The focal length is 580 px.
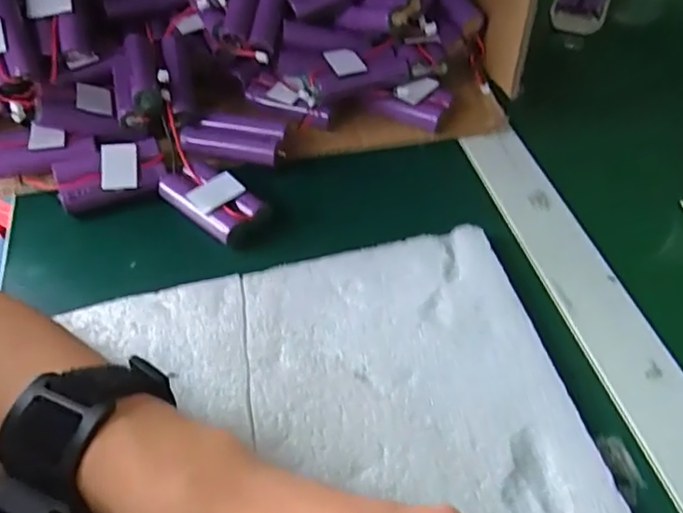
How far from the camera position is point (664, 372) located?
0.284 meters

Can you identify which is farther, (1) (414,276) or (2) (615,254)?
(2) (615,254)

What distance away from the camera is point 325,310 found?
0.306 meters

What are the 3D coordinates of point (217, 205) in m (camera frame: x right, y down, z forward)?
(-0.074, -0.031, 0.347)

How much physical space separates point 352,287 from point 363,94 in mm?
145

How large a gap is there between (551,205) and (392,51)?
0.149 meters

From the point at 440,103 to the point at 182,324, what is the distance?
22.9 centimetres

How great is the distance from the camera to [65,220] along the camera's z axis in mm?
363

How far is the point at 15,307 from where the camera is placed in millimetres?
269

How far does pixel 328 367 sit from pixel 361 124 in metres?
0.187

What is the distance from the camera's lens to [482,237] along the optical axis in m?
0.333

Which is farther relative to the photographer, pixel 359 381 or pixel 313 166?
pixel 313 166

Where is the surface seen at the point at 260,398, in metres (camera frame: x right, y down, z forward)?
(-0.038, 0.066, 0.273)

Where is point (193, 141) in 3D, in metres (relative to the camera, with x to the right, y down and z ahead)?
(-0.097, -0.075, 0.382)

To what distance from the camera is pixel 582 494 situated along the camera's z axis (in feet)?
0.793

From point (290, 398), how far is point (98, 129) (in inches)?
8.86

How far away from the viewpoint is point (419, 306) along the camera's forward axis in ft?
0.996

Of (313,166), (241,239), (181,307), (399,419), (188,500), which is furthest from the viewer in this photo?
(313,166)

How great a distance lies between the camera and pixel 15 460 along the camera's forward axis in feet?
0.691

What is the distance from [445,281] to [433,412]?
75mm

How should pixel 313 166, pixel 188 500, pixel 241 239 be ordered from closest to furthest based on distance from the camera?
pixel 188 500 < pixel 241 239 < pixel 313 166

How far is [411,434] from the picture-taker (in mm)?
262

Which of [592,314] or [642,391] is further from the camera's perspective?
[592,314]
